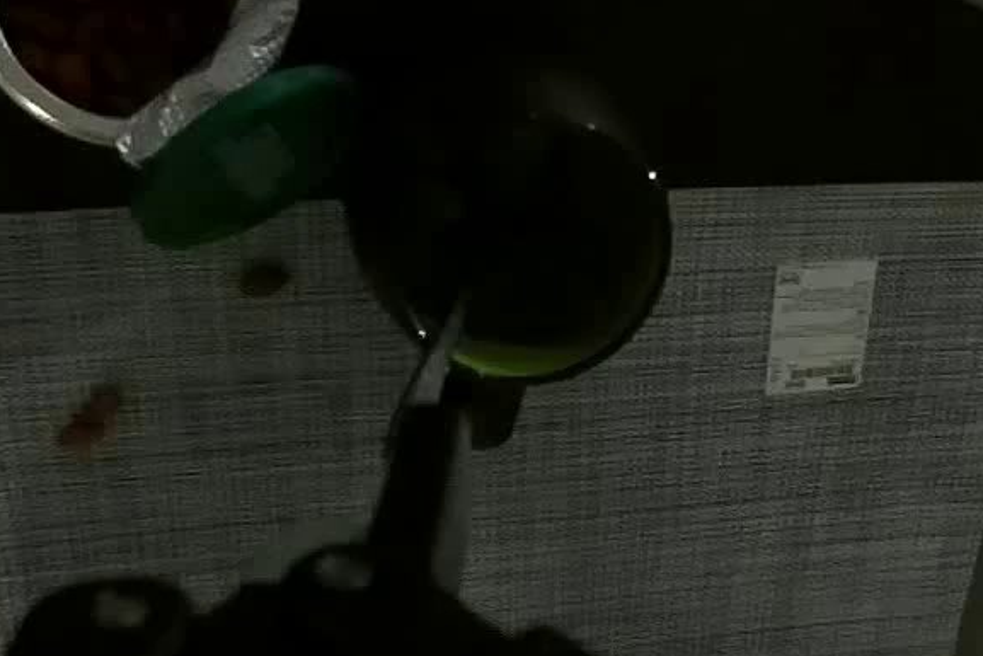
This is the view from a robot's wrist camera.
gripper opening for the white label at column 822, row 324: 5 cm
